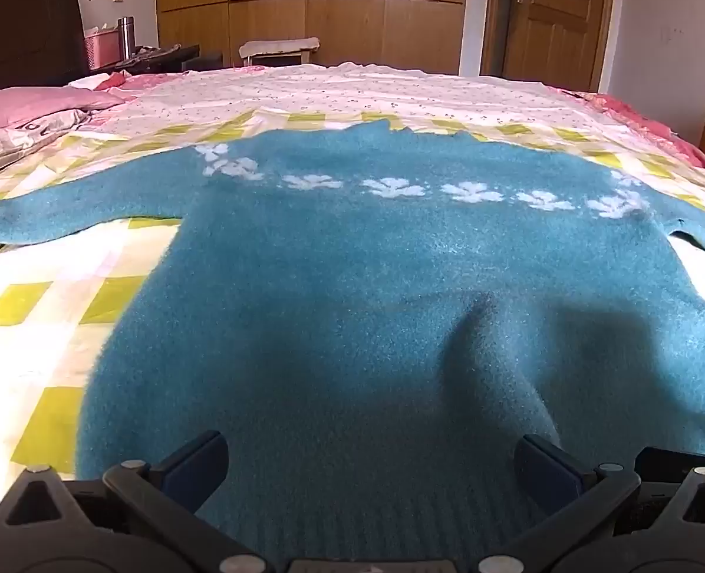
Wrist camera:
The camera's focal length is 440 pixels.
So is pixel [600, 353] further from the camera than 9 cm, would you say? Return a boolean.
true
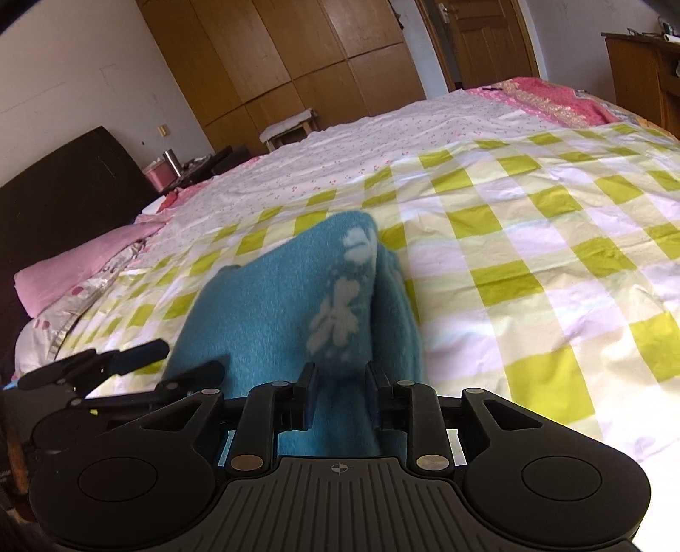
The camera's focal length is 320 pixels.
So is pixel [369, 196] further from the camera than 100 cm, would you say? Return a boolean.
false
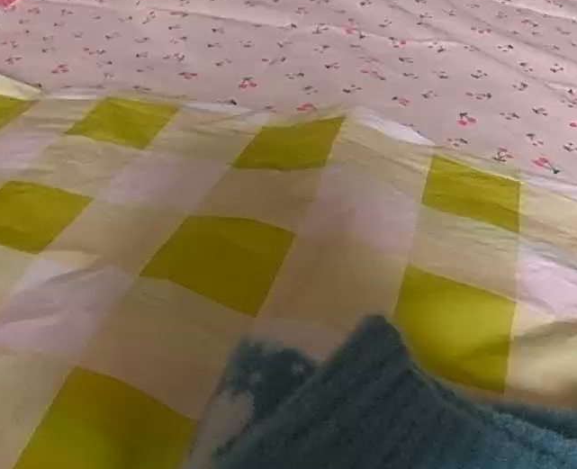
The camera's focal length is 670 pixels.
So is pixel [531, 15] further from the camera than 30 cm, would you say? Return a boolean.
true
